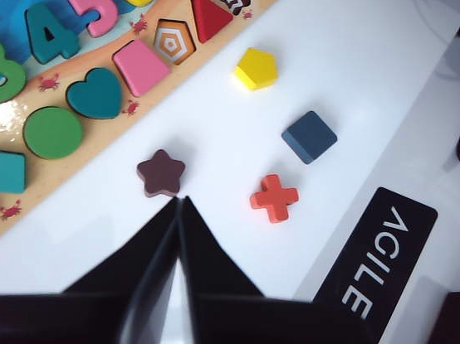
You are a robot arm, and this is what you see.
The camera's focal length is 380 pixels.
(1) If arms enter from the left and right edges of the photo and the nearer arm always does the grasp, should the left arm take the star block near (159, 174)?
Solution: yes
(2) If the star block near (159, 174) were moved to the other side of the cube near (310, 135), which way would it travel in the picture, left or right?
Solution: right
